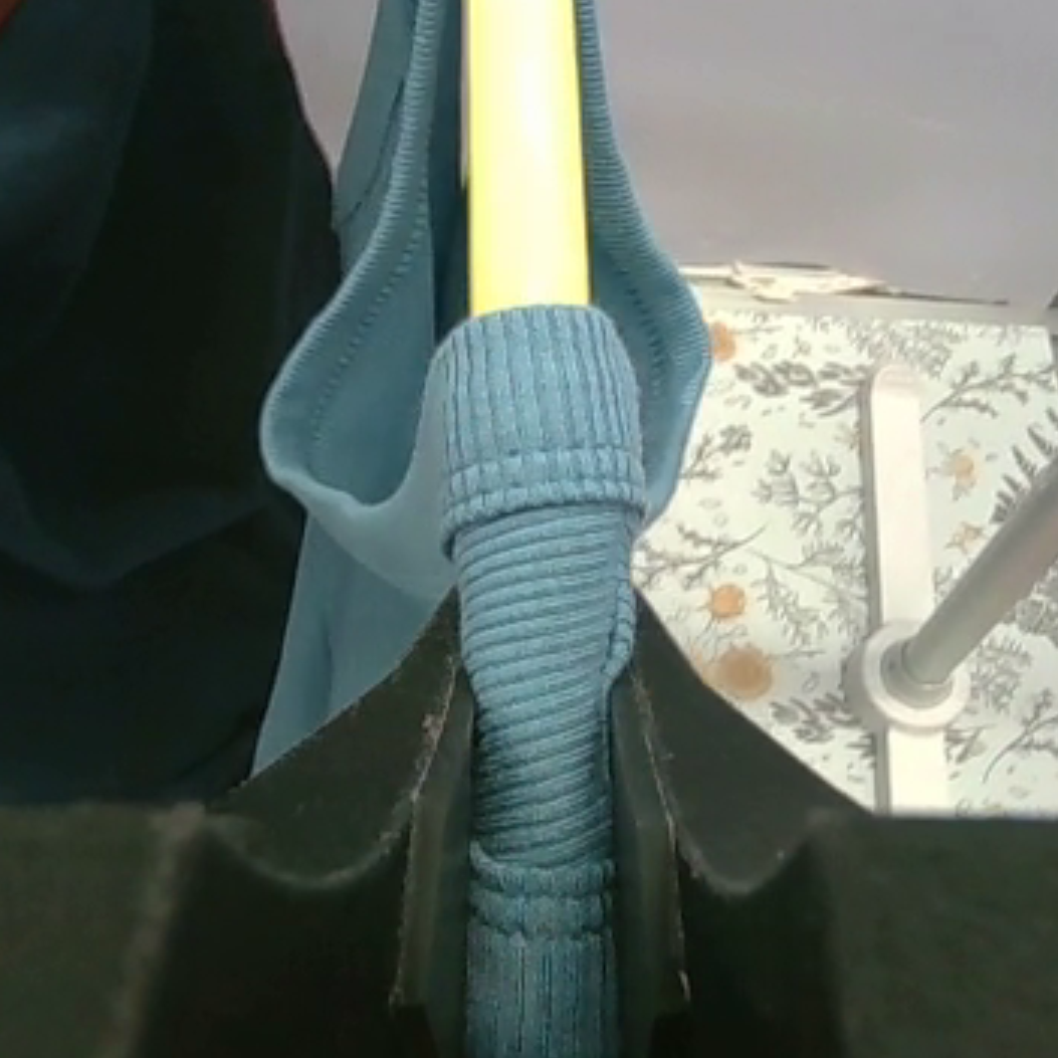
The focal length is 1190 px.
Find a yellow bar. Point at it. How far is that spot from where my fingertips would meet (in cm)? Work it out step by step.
Where the fingertips would meet: at (547, 609), depth ≈ 14.9 cm
Yellow bar: at (529, 140), depth ≈ 11.8 cm
Forward = object depth - fingertip depth = 11.8 - 14.9 = -3.1 cm
Right of the fingertips ≈ -0.2 cm
Down from the fingertips ≈ -5.1 cm
Distance = sqrt(forward^2 + right^2 + down^2) = sqrt((-3.1)^2 + (-0.2)^2 + (-5.1)^2) = 6.0 cm
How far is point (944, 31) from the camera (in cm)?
59.1
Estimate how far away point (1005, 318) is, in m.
0.74
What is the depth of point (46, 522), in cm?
35.9
